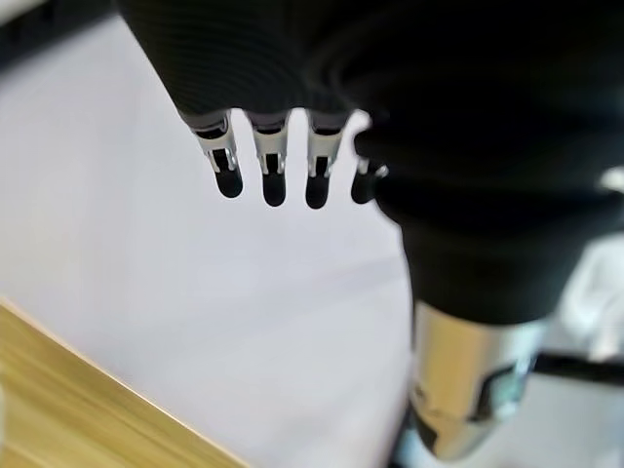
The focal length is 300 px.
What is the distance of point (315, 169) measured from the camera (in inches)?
6.47

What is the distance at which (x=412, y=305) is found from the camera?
8.5 cm

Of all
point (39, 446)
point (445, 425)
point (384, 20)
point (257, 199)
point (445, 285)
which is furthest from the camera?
point (257, 199)

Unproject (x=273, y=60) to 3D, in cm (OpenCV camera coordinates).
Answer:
(-0.9, -3.8, 6.1)

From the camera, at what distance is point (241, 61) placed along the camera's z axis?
0.062m

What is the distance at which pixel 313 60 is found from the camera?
0.056 meters

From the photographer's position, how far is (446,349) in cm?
7.7

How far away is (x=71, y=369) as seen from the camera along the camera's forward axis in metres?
0.185

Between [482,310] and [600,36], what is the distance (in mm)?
48

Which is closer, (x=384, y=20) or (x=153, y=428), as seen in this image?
(x=384, y=20)

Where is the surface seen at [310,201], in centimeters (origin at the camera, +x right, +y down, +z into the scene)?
(-0.6, -3.4, 19.9)

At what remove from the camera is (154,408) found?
0.768 feet

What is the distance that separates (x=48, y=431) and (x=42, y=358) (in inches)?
1.59

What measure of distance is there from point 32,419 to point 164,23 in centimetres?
21.3

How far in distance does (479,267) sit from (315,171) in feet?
0.405

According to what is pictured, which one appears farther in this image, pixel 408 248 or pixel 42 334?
pixel 42 334

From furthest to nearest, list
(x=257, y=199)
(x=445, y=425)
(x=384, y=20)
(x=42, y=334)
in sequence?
(x=257, y=199), (x=42, y=334), (x=445, y=425), (x=384, y=20)

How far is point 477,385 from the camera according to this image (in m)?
0.084

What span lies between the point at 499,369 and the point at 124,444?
0.219 meters

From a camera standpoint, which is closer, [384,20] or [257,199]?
[384,20]

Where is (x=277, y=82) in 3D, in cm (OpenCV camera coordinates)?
(-0.9, -3.7, 6.7)

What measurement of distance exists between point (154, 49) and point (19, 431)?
208 mm

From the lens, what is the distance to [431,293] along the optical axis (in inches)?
2.71
